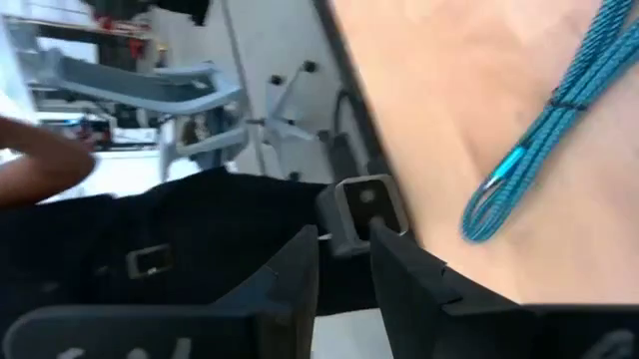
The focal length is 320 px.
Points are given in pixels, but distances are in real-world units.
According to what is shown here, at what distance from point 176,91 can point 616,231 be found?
1459 mm

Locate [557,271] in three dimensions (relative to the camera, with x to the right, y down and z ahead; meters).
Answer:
(0.112, 0.042, 0.148)

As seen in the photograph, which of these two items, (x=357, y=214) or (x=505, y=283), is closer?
(x=505, y=283)

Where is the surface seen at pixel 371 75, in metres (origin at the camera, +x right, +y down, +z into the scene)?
(0.040, -0.076, 0.230)

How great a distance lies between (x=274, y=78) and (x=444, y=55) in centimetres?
185.3

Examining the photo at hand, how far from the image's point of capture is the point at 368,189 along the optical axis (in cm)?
21.1

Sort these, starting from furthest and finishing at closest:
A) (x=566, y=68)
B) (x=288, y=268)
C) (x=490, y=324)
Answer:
(x=566, y=68), (x=288, y=268), (x=490, y=324)

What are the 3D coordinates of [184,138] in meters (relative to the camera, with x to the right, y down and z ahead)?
(-0.583, -0.191, 1.424)

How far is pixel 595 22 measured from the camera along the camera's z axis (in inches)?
5.01

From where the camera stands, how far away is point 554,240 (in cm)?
14.7

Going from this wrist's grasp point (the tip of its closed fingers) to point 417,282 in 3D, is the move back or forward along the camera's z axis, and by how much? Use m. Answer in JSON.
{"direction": "back", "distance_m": 0.040}

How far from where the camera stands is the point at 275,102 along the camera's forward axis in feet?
6.210

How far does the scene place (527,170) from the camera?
0.149m

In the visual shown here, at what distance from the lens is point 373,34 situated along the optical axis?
8.82 inches

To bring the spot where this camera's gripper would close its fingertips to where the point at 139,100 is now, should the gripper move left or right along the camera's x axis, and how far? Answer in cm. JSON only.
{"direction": "left", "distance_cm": 68.3}

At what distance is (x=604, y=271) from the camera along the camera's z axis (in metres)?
0.134

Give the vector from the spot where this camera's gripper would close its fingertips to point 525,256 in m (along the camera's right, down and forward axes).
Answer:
(0.093, 0.019, 0.049)

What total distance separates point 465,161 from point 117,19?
550mm

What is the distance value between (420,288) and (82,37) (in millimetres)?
5306

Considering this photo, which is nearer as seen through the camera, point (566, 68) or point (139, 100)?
point (566, 68)

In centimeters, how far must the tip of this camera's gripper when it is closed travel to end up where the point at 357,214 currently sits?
9.6

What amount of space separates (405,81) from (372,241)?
14.0cm

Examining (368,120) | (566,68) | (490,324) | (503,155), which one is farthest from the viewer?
(368,120)

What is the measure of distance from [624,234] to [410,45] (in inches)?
5.65

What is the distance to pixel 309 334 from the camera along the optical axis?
0.078 metres

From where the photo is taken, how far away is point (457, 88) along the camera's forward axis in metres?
0.178

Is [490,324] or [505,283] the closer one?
[490,324]
